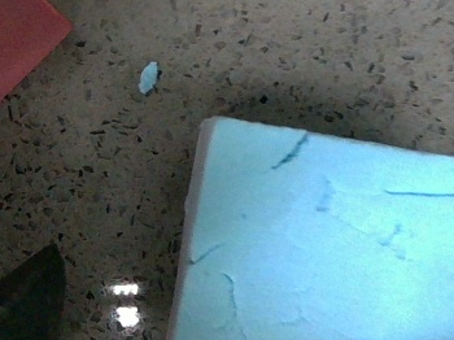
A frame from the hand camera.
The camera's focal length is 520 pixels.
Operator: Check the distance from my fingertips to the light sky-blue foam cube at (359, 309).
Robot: 0.025 metres
